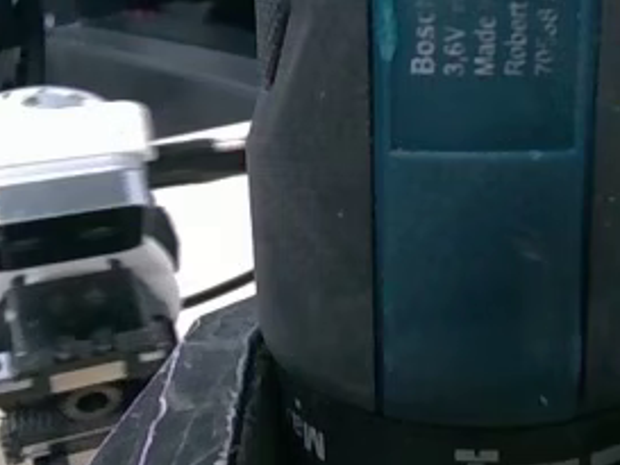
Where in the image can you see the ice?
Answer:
I can't see the ice here.
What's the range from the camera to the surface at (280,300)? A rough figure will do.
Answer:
roughly 7cm
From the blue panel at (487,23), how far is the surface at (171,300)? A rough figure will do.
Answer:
roughly 22cm
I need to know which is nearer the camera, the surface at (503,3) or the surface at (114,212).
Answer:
the surface at (503,3)
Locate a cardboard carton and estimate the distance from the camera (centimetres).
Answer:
I don't see the cardboard carton anywhere in the frame.
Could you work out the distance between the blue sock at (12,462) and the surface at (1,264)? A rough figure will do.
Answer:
There isn't a blue sock in this view.
